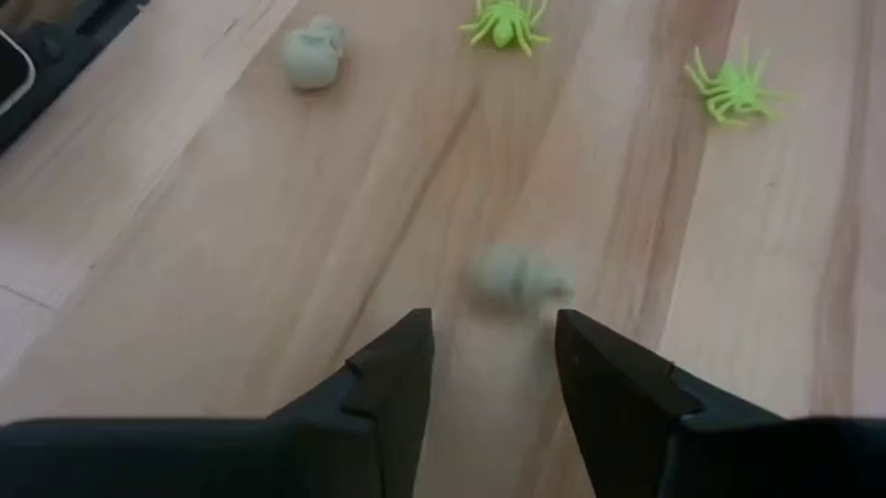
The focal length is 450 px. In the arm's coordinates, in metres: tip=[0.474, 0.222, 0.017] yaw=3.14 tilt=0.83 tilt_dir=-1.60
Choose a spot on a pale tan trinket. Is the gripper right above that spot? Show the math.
Pale tan trinket: at (519, 277)
Going straight down, the gripper lands at: (483, 338)
Gap right in the picture ≈ 0.010 m
Gap up in the picture ≈ 0.017 m
Picture right, in the arm's axes = (cos(yaw), sin(yaw)) = (cos(3.14), sin(3.14)) = (-1.000, 0.002)
Picture up, in the arm's axes = (-sin(yaw), cos(yaw)) = (-0.002, -1.000)
Move = gap right × picture right + gap up × picture up = 0.010 × (-1.000, 0.002) + 0.017 × (-0.002, -1.000) = (-0.010, -0.017) m
New position = tip + move = (0.474, 0.222) + (-0.010, -0.017) = (0.464, 0.205) m
Distance to move = √((-0.010)² + (-0.017)²) = 0.01972 m
Lined up (within 0.02 m)? 0.01972 < 0.02, so yes
